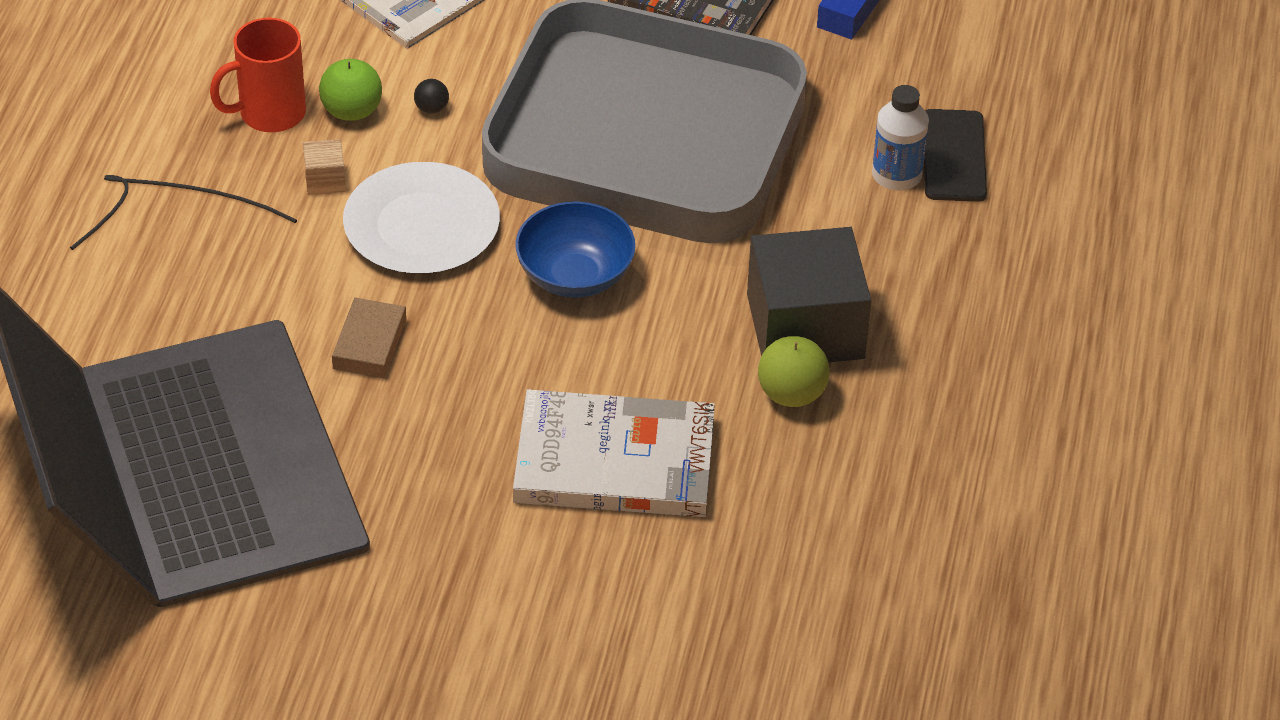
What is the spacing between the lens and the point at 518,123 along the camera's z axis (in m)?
3.606

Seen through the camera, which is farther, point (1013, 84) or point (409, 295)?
point (1013, 84)

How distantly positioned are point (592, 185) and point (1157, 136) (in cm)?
65.6

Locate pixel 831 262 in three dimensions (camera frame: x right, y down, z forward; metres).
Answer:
(0.201, -0.102, 3.348)

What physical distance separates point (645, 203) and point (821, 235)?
214 mm

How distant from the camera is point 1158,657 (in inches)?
123.07

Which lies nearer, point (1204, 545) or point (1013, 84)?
point (1204, 545)

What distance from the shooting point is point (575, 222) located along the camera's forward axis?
3475 millimetres

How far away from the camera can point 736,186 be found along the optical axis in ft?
11.635

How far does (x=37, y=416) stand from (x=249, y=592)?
0.273 metres

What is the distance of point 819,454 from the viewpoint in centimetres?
329.1

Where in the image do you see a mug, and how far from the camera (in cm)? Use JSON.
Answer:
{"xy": [266, 76], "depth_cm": 352.8}

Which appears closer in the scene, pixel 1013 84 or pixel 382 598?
pixel 382 598

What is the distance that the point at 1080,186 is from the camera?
356.2cm

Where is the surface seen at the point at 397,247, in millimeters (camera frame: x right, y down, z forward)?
(-264, -122, 3471)

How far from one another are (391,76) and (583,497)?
0.675m

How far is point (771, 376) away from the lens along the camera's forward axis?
10.807 ft

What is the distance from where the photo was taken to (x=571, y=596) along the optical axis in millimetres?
3161
